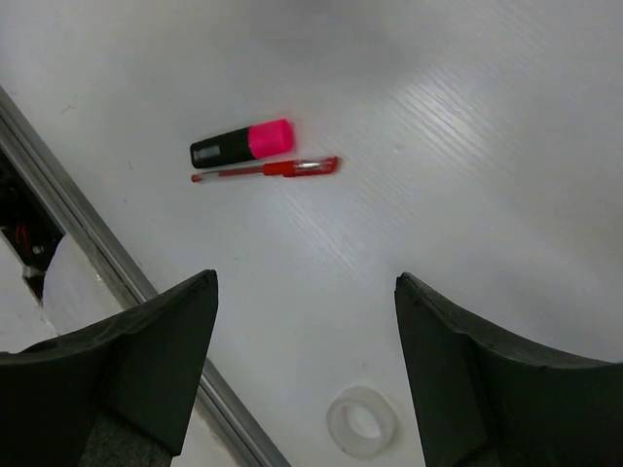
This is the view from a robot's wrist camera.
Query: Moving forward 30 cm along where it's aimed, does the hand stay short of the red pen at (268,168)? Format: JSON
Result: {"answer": false}
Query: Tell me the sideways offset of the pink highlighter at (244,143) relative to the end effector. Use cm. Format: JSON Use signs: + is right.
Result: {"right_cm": -5.6}
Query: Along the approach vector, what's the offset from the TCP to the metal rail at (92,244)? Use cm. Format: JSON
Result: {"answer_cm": 19.7}
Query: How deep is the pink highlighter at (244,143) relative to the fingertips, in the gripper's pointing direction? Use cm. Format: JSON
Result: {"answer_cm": 17.0}
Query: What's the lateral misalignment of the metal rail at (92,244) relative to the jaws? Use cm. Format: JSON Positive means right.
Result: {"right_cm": -26.8}
